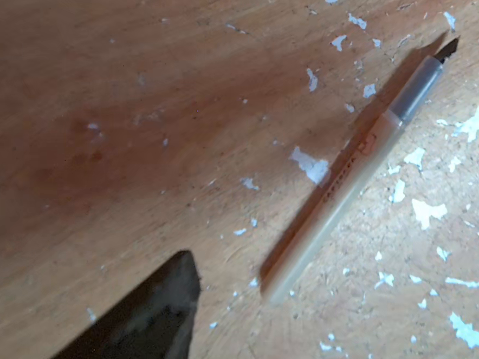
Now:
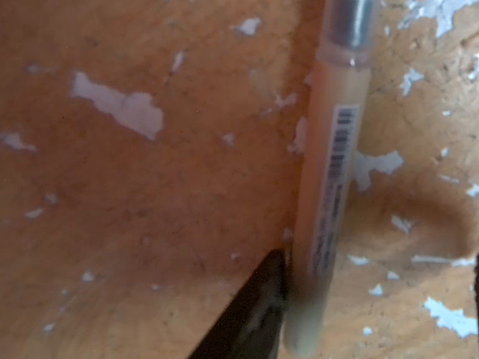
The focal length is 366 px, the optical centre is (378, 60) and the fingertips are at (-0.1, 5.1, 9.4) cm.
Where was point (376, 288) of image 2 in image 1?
[423, 302]
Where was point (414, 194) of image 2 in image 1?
[451, 233]
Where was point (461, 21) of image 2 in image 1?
out of view
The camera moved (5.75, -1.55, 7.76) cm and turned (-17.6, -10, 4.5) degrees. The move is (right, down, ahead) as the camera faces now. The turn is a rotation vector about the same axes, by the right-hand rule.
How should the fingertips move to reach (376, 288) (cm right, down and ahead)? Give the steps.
Same point in image 1: (423, 302)
Lens distortion: small
Without the rotation = (423, 302) rotated by (17.6, 10, -4.5) degrees = (493, 164)
Parallax in y = 164 - 288 = -124 px
Pixels from centre = 164 - 60 = 104 px
Depth = (focal length × move down - pixels from centre × move ahead) / parallax = (366 × (-1.55) - 104 × 7.76) / (-124) = (-567.3 - 807.04) / (-124) = -1374.34 / (-124) = 11.1 cm
Right of the camera ≈ 0.0 cm
Down from the camera ≈ 6.5 cm
From the fingertips = (right, down, depth) - fingertips = (0.0, 6.5, 11.1) - (-0.1, 5.1, 9.4) = (0.1, 1.4, 1.7) cm
Between the fingers? no
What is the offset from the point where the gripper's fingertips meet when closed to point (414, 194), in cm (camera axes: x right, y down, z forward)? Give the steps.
Same point in image 1: (451, 233)
Lens distortion: small
Without the rotation = (451, 233) rotated by (17.6, 10, -4.5) degrees = (520, 106)
Parallax in x = 520 - 414 = 106 px
Pixels from centre = 520 - 378 = 142 px
Depth = (focal length × move right - pixels from centre × move ahead) / parallax = (366 × 5.75 - 142 × 7.76) / 106 = (2104.5 - 1101.92) / 106 = 1002.58 / 106 = 9.5 cm
Right of the camera ≈ 0.9 cm
Down from the camera ≈ 3.2 cm
From the fingertips = (right, down, depth) - fingertips = (0.9, 3.2, 9.5) - (-0.1, 5.1, 9.4) = (1.0, -1.9, 0.1) cm
Between the fingers? maybe
